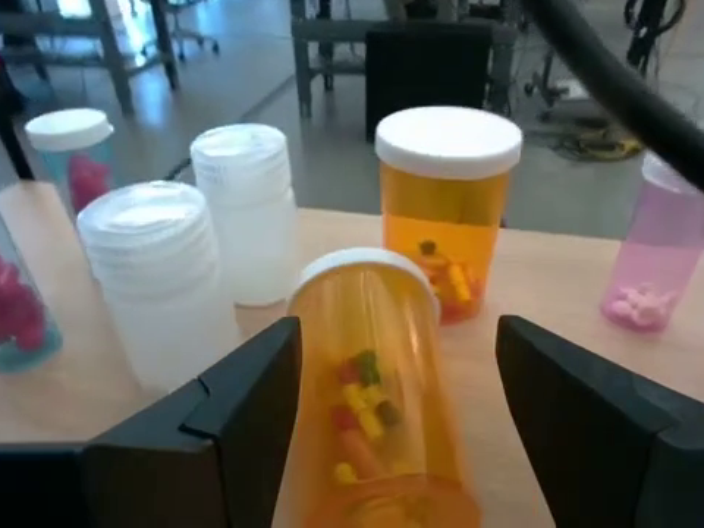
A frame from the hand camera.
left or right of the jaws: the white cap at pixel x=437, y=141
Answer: right
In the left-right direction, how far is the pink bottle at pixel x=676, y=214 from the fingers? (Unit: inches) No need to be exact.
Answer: right by 3 inches
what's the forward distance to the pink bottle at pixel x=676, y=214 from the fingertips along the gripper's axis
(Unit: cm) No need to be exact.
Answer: 4 centimeters
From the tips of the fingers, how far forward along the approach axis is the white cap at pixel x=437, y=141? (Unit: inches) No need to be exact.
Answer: 2 inches
